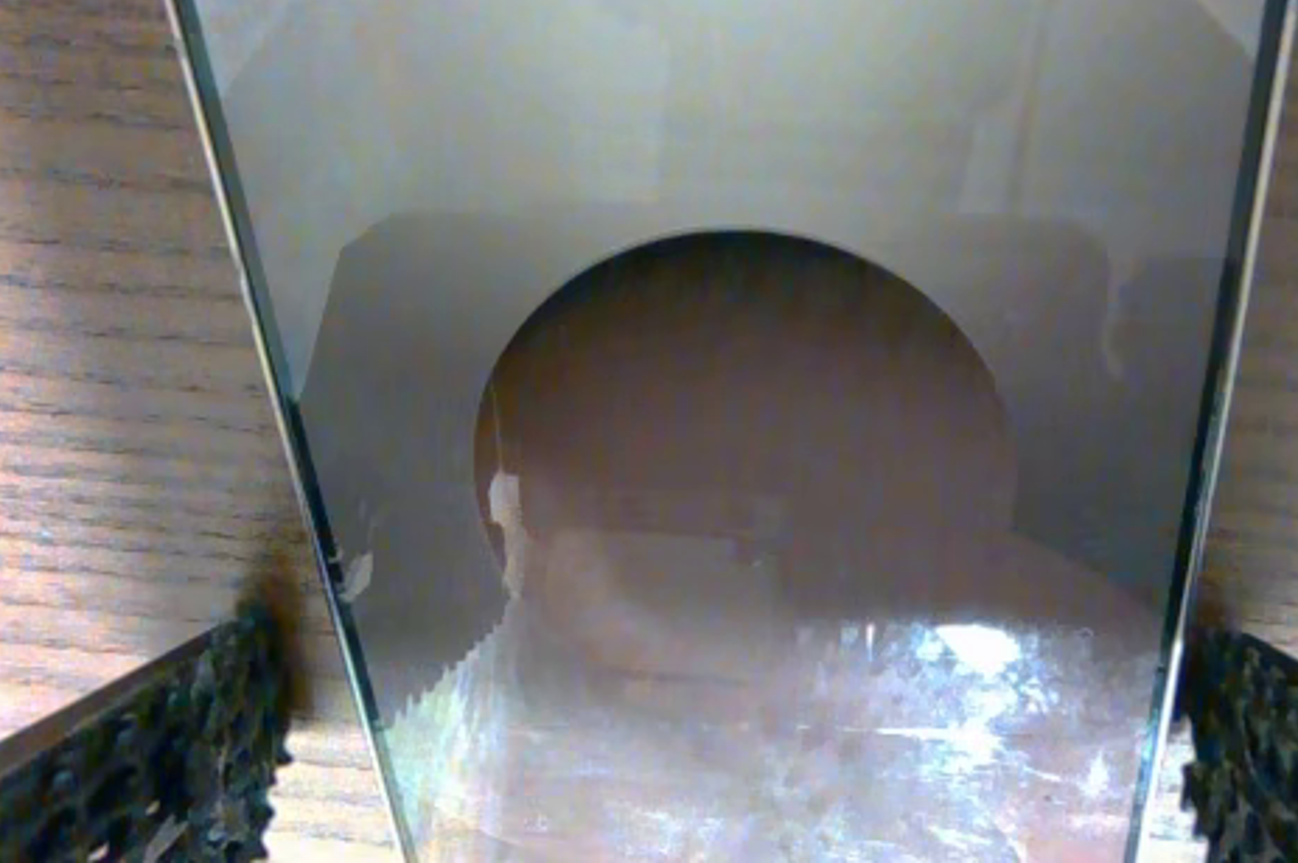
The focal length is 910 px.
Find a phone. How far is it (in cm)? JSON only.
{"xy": [738, 152], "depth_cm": 7.2}
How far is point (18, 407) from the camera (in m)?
0.085
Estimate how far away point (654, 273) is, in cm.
7.7
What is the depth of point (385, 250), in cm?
7.6
